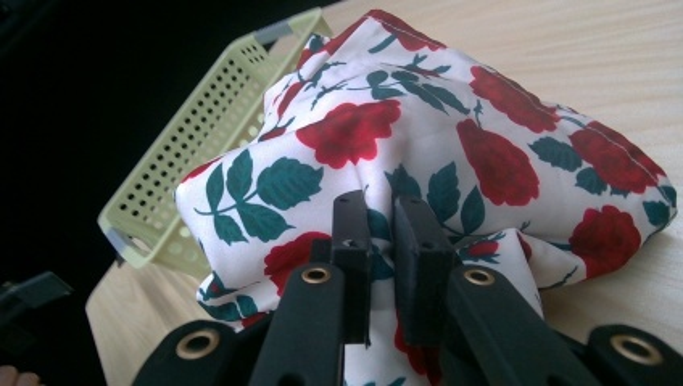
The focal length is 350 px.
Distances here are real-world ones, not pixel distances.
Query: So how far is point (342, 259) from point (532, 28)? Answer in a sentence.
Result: In the real scene, point (342, 259) and point (532, 28) are separated by 29.7 cm, point to point.
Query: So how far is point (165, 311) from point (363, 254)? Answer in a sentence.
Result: In the real scene, point (165, 311) and point (363, 254) are separated by 38.1 cm, point to point.
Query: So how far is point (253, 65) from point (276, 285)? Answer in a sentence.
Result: In the real scene, point (253, 65) and point (276, 285) are separated by 46.5 cm, point to point.
